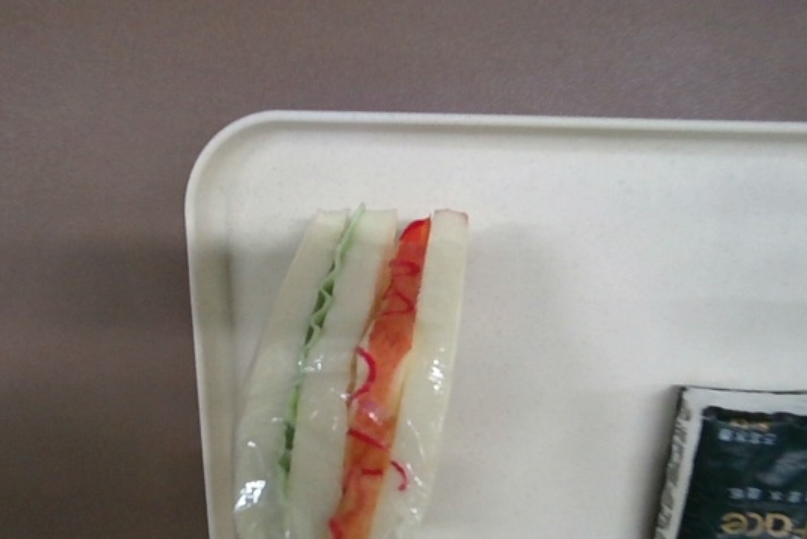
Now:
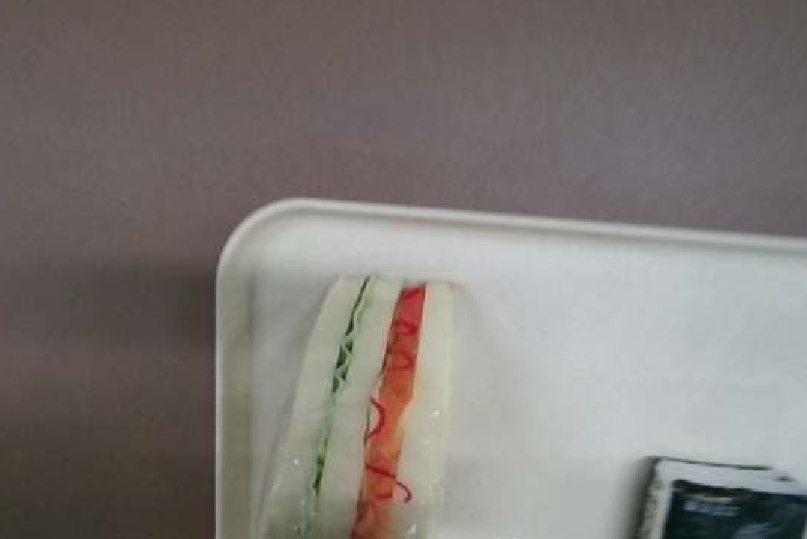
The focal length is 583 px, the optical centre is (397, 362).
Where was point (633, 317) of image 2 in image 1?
[653, 228]
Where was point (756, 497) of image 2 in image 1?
[798, 422]
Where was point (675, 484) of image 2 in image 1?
[706, 412]
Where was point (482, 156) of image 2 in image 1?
[474, 51]
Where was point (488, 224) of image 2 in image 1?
[484, 130]
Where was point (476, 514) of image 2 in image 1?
[486, 458]
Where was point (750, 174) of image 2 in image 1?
[787, 50]
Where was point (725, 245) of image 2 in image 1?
[757, 138]
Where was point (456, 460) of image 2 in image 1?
[462, 400]
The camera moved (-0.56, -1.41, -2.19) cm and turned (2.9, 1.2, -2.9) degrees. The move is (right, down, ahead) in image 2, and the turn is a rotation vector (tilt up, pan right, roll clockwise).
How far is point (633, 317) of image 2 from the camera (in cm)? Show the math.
Same point in image 1: (653, 228)
Lens distortion: small
Corrected for the turn = (653, 228) rotated by (-2.9, -1.2, 2.9) degrees = (642, 272)
Parallax in y = 272 - 317 = -45 px
Pixels from centre = 272 - 362 = -90 px
Depth = (focal length · move down - pixels from centre · move ahead) / parallax = (583 · (-1.41) - (-90) · (-2.19)) / (-45) = (-822.03 - 197.1) / (-45) = -1019.13 / (-45) = 22.6 cm
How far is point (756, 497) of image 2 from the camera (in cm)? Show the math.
Same point in image 1: (798, 422)
Lens distortion: small
Corrected for the turn = (798, 422) rotated by (-2.9, -1.2, 2.9) degrees = (779, 471)
Parallax in y = 471 - 497 = -26 px
Pixels from centre = 471 - 362 = 109 px
Depth = (focal length · move down - pixels from centre · move ahead) / parallax = (583 · (-1.41) - 109 · (-2.19)) / (-26) = (-822.03 - (-238.71)) / (-26) = -583.32 / (-26) = 22.4 cm
